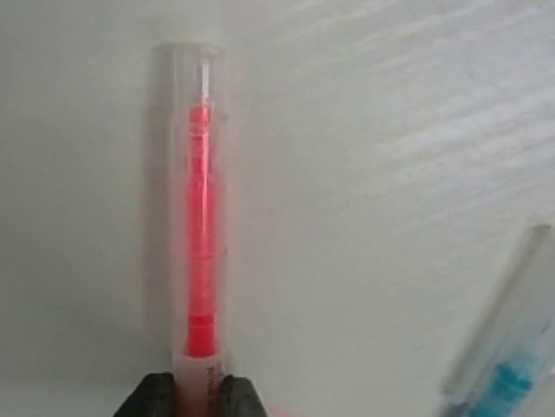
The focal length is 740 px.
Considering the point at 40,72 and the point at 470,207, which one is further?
the point at 470,207

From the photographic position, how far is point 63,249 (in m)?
0.134

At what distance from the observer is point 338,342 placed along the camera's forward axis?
0.151 m

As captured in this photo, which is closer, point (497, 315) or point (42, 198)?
point (42, 198)

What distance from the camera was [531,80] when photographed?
13.2 cm

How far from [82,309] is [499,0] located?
0.091 metres

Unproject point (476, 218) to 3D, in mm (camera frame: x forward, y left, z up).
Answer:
(142, -37, -2)

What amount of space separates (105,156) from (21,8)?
0.027m

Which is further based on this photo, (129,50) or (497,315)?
(497,315)

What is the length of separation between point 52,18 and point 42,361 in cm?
6.7

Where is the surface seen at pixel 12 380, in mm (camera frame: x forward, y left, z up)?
(145, 54, -35)

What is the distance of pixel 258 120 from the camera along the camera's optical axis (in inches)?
5.07

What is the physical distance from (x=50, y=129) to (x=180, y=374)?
5.5 centimetres

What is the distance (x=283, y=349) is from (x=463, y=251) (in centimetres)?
4.0

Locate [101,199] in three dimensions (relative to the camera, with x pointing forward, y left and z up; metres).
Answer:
(0.131, 0.031, 0.001)

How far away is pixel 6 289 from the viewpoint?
13.6 centimetres

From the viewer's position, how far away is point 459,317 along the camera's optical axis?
0.152m

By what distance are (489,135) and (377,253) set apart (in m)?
0.029

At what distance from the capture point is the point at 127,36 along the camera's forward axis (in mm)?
120

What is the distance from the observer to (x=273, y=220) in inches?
5.41

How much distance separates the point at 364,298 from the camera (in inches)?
5.79
